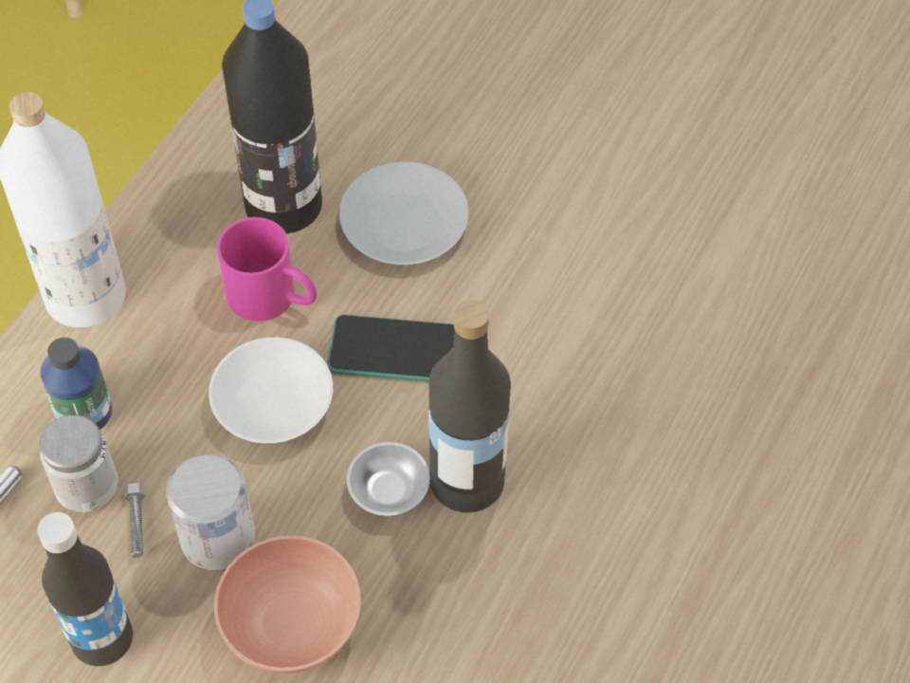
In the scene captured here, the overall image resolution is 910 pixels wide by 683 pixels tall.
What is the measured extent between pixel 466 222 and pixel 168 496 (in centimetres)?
48.6

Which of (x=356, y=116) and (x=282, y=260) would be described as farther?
(x=356, y=116)

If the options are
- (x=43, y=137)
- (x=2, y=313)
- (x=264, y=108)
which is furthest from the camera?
(x=2, y=313)

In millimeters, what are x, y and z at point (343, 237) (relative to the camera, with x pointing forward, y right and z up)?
(1883, -124, 116)

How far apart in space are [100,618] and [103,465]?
0.18 meters

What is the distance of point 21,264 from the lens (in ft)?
9.51

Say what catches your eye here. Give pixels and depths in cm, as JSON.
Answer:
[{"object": "jar", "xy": [78, 463], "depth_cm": 161.7}]

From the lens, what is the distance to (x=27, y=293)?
2.87m

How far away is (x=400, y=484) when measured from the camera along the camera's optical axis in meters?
1.71

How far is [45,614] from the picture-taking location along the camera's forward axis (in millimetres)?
1635

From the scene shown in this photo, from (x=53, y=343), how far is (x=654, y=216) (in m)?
0.68

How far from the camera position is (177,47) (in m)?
3.17

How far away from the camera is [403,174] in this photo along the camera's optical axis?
191.2 centimetres

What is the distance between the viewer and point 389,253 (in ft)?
6.10

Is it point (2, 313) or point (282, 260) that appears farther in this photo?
point (2, 313)

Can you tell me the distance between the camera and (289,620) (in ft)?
5.34

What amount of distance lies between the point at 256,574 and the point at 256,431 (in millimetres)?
168

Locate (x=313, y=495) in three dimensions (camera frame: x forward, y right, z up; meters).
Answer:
(1.707, -0.143, -0.155)
